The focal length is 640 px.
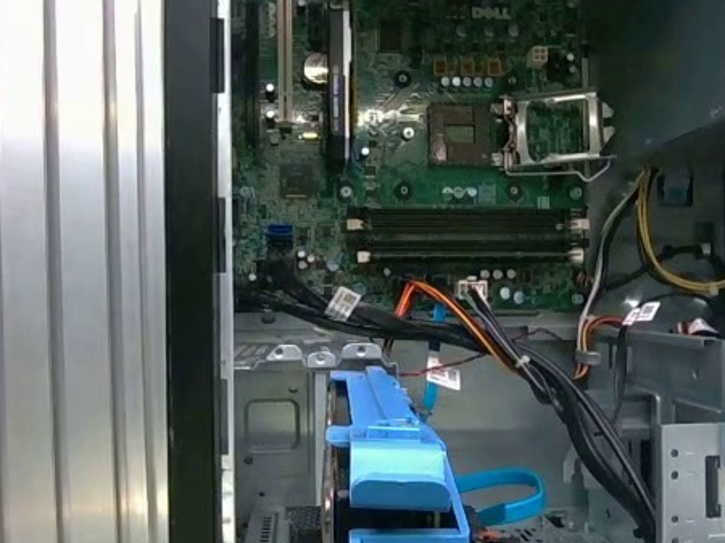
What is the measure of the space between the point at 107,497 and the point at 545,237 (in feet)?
1.122

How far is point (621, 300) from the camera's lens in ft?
1.474

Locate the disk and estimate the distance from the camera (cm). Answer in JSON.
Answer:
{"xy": [393, 484], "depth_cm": 11.5}

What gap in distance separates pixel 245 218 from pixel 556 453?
271mm

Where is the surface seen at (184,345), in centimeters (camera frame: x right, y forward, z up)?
(-7.3, 25.8, -3.0)

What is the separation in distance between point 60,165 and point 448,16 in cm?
28.1

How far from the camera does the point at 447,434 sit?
434 millimetres

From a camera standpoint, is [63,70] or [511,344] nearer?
[511,344]

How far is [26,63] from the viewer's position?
42.8 cm

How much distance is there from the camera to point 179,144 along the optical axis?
261 mm

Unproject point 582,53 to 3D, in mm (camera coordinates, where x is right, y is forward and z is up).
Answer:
(150, 445, 149)

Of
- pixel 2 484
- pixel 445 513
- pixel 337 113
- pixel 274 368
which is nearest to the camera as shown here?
pixel 445 513

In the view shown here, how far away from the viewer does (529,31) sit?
441 millimetres

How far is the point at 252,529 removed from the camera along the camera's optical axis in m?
0.388

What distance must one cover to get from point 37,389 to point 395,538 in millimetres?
382

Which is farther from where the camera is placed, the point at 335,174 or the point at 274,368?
the point at 335,174

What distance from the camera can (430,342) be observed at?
0.386 meters

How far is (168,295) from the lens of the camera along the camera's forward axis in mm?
258
